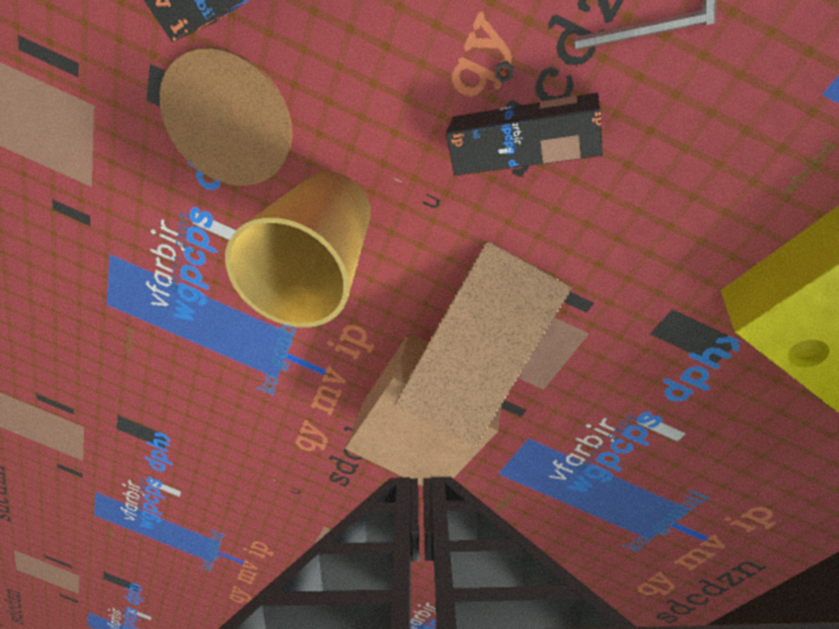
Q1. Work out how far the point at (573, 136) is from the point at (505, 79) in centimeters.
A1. 5

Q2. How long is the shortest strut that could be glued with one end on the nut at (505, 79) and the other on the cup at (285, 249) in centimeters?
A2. 11

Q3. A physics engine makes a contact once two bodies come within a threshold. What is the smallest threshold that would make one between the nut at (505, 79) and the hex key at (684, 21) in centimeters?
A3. 3

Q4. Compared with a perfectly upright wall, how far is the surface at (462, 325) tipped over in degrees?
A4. 63

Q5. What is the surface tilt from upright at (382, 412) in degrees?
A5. 89

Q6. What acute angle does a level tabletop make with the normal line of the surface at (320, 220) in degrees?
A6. 7

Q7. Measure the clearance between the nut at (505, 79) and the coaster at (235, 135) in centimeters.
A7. 13

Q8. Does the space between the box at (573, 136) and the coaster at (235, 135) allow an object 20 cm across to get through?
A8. no

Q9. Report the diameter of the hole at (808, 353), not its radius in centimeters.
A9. 2

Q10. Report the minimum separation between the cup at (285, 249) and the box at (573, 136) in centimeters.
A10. 7

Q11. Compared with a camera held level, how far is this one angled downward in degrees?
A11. 51

